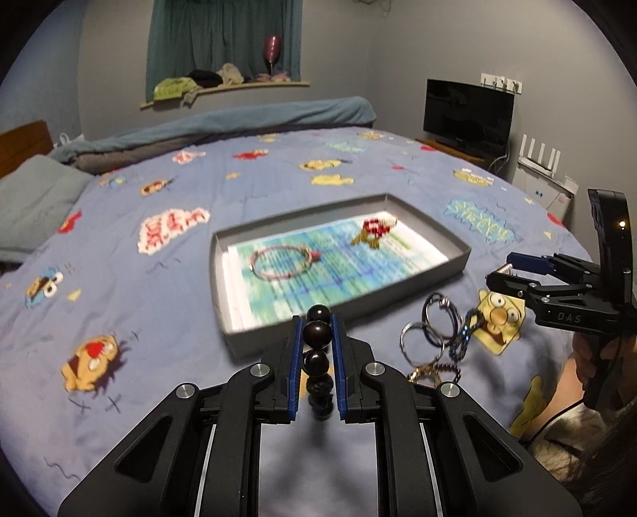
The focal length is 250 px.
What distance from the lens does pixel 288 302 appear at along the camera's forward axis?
0.849ft

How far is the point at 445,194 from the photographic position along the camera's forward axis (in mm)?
497

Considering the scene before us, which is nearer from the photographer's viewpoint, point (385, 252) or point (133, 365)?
point (133, 365)

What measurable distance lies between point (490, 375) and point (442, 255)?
0.18 metres

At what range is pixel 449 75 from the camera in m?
1.27

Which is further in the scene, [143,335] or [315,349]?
[143,335]

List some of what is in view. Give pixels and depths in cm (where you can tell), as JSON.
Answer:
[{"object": "gold bracelet", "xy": [428, 374]}, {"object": "grey tray", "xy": [259, 330], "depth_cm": 19.1}, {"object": "black bead bracelet", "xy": [317, 356]}]

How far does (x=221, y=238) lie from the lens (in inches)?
13.01

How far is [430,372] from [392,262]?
0.15m

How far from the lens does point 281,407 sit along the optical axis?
6.1 centimetres

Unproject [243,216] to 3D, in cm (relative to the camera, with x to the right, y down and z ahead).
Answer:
(-13.3, -8.2, 41.7)

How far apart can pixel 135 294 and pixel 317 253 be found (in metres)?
0.26

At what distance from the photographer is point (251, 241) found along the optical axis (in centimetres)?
35.1

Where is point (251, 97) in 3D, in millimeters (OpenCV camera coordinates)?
(-623, -1551, 1852)

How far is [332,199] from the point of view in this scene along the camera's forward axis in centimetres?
45.7

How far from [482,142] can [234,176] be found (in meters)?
1.49

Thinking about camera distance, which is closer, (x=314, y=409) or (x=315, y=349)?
(x=315, y=349)

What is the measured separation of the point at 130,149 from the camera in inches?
31.69
